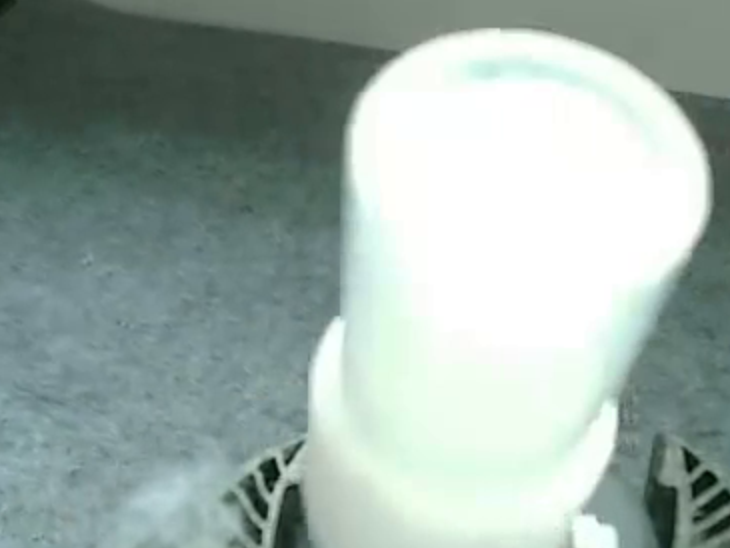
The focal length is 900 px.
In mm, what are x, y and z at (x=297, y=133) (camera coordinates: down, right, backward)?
(-80, -38, -517)

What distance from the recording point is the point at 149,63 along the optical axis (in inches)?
24.30

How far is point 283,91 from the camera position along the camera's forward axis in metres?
0.554

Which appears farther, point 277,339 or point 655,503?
point 277,339

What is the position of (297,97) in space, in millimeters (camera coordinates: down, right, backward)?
(-106, -41, -546)

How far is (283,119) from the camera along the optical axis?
20.89 inches

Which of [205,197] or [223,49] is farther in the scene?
[223,49]

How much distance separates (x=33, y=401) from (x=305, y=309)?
0.125m

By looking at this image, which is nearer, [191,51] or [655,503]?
[655,503]

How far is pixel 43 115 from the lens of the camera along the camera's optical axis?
0.596 m

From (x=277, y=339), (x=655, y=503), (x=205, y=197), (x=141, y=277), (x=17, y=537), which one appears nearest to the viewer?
(x=655, y=503)

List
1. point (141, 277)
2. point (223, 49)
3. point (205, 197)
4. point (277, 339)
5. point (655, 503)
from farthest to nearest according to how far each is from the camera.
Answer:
point (223, 49) > point (205, 197) > point (141, 277) > point (277, 339) > point (655, 503)

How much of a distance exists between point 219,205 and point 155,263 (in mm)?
48

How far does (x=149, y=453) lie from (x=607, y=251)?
325 mm

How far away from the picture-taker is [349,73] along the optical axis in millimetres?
553

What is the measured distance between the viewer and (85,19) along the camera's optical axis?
68.7 centimetres

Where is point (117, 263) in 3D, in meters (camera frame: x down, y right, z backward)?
(-0.005, -0.125, -0.466)

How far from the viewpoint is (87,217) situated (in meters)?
0.502

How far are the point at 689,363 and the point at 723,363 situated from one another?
0.041 ft

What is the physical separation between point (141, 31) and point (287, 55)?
13.2cm

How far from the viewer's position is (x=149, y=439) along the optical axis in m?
0.376

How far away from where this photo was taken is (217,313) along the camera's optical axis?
0.422m

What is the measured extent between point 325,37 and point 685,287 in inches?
12.36
